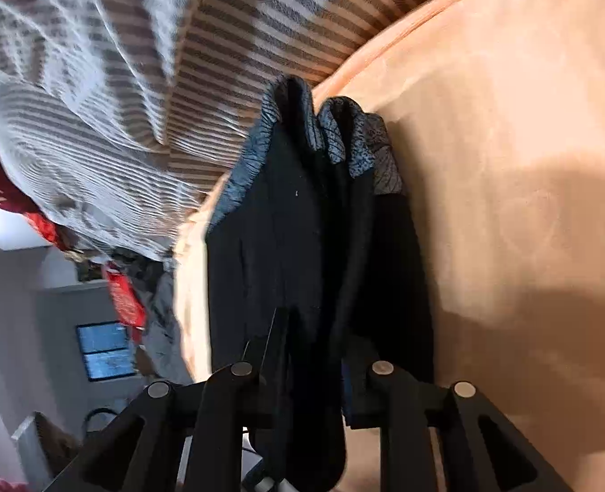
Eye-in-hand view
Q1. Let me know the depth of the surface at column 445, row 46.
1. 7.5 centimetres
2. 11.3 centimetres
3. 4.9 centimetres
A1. 2

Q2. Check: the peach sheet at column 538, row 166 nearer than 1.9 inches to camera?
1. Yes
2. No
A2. 2

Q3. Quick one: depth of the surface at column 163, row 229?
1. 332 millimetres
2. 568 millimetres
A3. 2

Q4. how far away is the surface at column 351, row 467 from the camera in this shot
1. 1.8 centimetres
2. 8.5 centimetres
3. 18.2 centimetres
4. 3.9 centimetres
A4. 3

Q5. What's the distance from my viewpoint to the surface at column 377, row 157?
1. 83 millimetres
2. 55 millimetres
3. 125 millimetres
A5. 3

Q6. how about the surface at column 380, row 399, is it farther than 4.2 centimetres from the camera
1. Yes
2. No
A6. 1

